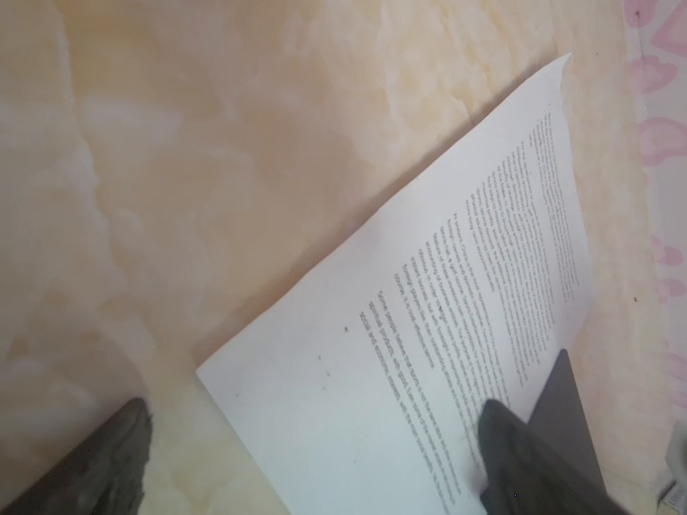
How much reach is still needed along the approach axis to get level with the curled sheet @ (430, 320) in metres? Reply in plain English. 0.071 metres from the fingertips.
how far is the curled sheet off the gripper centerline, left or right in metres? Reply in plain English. Something like 0.061 metres right.
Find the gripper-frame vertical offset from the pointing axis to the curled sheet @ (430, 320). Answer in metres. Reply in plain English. It's 0.029 metres down.
